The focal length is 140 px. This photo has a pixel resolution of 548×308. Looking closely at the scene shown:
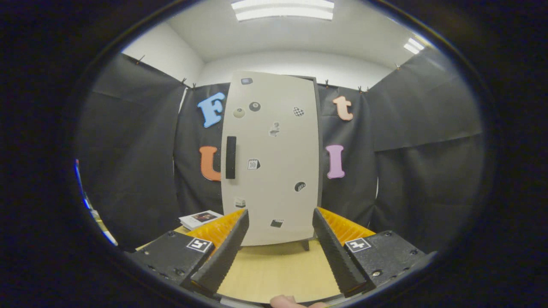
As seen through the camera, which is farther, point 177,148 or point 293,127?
point 177,148

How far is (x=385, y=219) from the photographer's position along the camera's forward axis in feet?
2.721

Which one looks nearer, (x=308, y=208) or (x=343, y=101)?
(x=308, y=208)

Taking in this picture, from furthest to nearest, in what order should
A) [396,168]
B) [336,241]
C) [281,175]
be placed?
[396,168], [281,175], [336,241]

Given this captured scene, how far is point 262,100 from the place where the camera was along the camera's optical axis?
0.437 m

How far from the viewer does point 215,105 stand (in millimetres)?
1080

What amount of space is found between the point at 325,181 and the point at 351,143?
430mm

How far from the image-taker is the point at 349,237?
0.085 meters

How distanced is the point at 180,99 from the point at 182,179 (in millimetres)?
861

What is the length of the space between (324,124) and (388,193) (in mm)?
889

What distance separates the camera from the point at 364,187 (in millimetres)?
1031

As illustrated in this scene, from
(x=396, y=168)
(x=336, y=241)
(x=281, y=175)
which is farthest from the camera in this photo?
(x=396, y=168)

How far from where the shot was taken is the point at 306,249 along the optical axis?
0.531 meters

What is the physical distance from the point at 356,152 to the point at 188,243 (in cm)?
126.9

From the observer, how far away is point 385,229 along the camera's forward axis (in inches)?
31.12

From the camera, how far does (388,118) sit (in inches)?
34.12

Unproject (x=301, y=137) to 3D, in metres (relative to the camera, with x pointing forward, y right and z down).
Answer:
(0.472, 0.082, -0.087)

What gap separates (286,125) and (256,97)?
0.152 meters

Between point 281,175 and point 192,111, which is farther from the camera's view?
point 192,111

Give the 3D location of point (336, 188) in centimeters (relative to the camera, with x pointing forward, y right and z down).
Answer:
(104.8, 47.3, 26.4)

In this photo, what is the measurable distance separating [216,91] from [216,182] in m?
0.955

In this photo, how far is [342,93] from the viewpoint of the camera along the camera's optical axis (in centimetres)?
113.3

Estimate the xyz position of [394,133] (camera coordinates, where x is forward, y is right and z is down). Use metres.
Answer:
(0.805, 0.927, -0.240)
